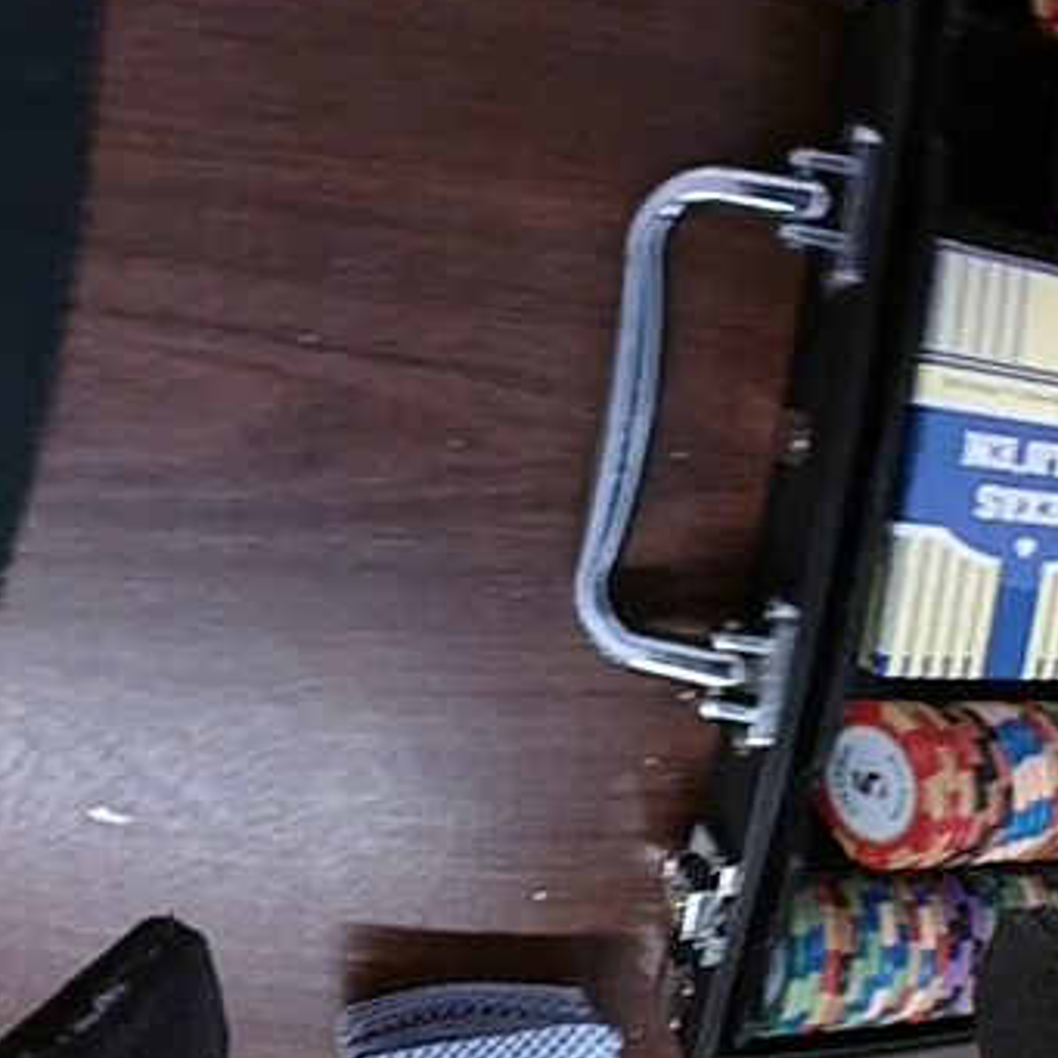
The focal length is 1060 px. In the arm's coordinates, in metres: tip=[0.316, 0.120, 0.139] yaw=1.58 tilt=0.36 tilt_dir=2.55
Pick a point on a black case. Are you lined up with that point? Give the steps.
Black case: at (954, 94)
Going straight down, the gripper lands at: (469, 615)
Gap right in the picture ≈ 0.098 m
Gap up in the picture ≈ 0.107 m
Picture right, in the arm's axes = (cos(yaw), sin(yaw)) = (cos(1.58), sin(1.58)) = (-0.009, 1.000)
Picture up, in the arm's axes = (-sin(yaw), cos(yaw)) = (-1.000, -0.009)
Move = gap right * picture right + gap up * picture up = 0.098 * (-0.009, 1.000) + 0.107 * (-1.000, -0.009) = (-0.108, 0.097) m
New position = tip + move = (0.316, 0.120) + (-0.108, 0.097) = (0.208, 0.217) m
Length of the move = sqrt((-0.108)^2 + 0.097^2) = 0.145 m
Lined up (within 0.02 m)? 0.145 >= 0.02, so no
